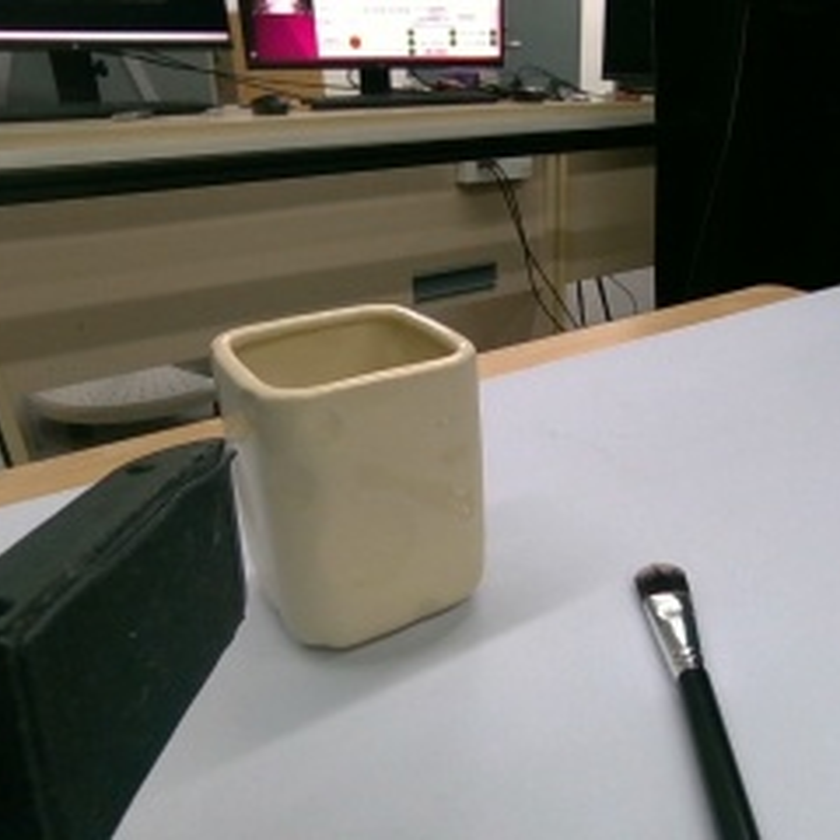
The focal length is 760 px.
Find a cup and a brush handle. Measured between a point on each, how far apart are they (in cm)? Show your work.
Cup: pixel (365, 463), depth ≈ 25.5 cm
Brush handle: pixel (705, 722), depth ≈ 24.2 cm
Difference in the image plane ≈ 13.8 cm
Depth difference = 25.5 − 24.2 = 1.3 cm
Total distance = √(difference in the image plane² + depth difference²) = √(13.8² + 1.3²) = 13.9 cm
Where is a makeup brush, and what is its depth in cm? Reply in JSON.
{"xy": [659, 579], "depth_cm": 31.3}
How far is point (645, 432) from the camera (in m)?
0.454
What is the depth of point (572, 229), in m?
1.851
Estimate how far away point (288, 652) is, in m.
0.286
